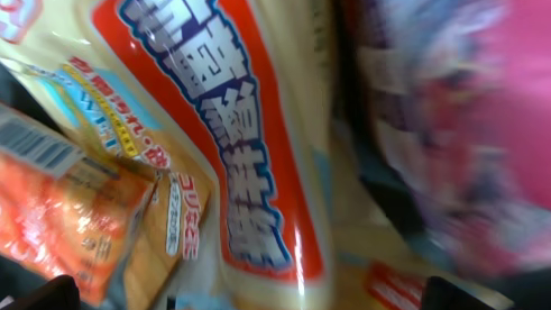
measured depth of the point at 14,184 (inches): 4.6
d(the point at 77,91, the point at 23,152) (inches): 1.2
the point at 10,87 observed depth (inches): 5.3
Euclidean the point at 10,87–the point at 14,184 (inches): 1.8
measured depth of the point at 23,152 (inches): 4.6
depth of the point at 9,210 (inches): 4.7
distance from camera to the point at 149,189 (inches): 5.2
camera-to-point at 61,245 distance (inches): 4.9
